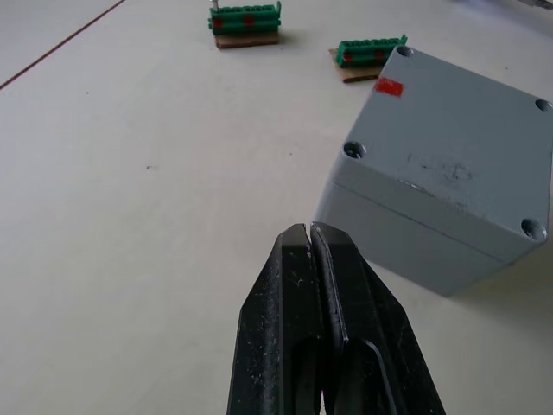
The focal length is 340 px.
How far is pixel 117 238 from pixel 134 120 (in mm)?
72

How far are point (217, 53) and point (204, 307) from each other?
0.167 metres

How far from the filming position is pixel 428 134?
0.125m

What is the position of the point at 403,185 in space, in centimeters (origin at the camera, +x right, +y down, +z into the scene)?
(4.2, -0.7, 11.3)

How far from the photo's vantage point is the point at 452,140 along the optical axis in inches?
4.92

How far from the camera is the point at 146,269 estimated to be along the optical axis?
0.145 metres

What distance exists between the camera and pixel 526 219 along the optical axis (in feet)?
0.355

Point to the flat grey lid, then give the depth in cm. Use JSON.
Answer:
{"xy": [448, 143], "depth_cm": 12.4}

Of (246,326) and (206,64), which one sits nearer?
(246,326)

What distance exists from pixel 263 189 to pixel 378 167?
0.071m

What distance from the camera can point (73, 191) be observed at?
6.30 inches

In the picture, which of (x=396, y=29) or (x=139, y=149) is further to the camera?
(x=396, y=29)

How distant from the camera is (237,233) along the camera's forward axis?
0.158 meters

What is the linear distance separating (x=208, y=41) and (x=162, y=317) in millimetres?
182

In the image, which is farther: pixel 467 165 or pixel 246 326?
pixel 467 165

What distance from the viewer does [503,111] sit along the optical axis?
138 mm

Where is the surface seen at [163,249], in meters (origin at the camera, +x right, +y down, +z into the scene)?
(-0.050, 0.019, 0.150)

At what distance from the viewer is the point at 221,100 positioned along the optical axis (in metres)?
0.202
